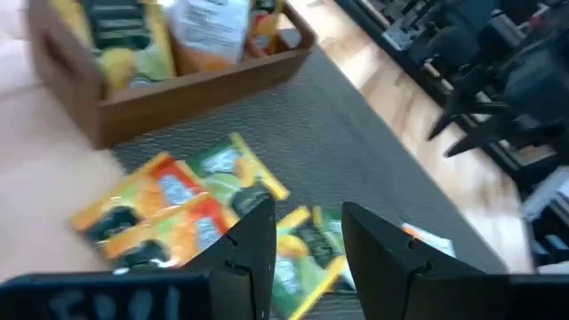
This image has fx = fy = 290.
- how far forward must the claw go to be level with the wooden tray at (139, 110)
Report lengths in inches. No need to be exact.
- 4 inches.
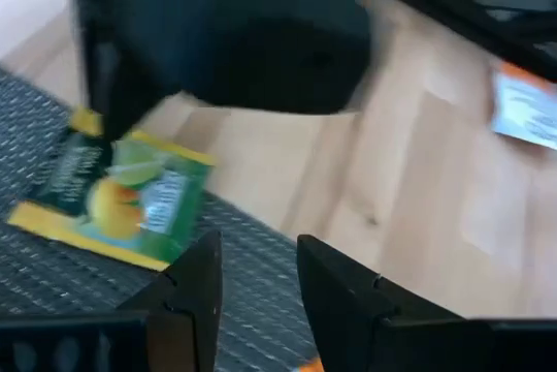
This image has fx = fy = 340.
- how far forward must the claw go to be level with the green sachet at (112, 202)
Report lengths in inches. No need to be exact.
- 2 inches.
